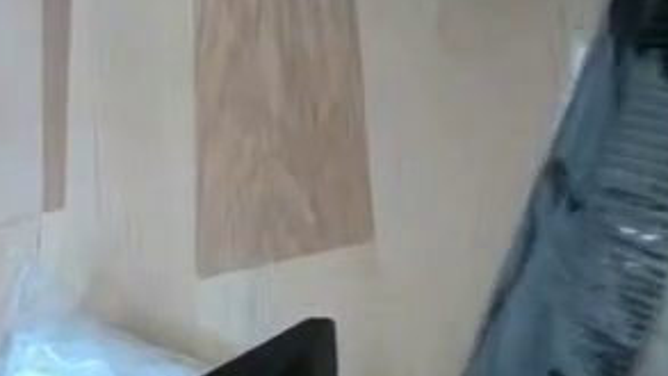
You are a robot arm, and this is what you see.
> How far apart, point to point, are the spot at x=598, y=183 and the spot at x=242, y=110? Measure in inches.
3.4
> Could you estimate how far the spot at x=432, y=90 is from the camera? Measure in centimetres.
14.5
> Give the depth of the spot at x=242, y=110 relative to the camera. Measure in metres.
0.174
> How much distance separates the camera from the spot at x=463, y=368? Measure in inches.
5.1
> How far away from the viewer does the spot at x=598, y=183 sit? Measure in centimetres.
11.6
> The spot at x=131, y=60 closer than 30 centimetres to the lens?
Yes
